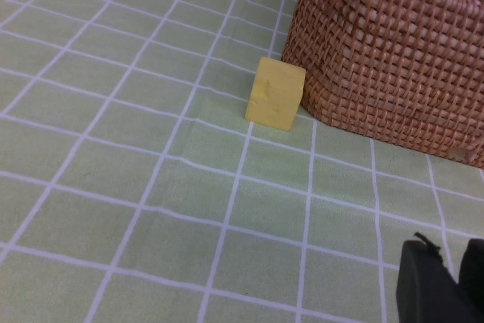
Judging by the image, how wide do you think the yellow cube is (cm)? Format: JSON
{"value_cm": 3.4}
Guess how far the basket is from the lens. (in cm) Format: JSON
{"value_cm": 27.2}
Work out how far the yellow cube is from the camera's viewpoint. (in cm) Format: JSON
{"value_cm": 27.1}
